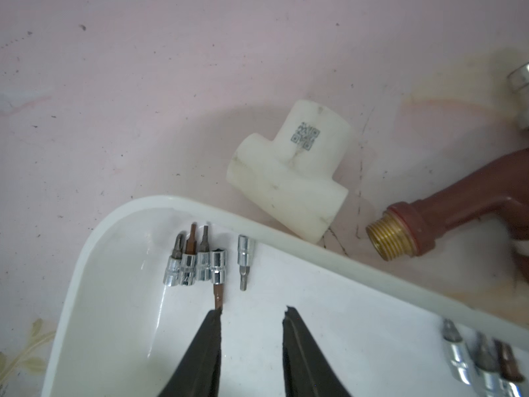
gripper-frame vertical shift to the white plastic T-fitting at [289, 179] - 4.4 centimetres up
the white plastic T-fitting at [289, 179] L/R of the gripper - right
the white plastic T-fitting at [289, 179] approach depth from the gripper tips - 4.0 centimetres
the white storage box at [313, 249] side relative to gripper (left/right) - right
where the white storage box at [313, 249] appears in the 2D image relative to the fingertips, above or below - above
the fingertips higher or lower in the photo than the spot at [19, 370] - higher
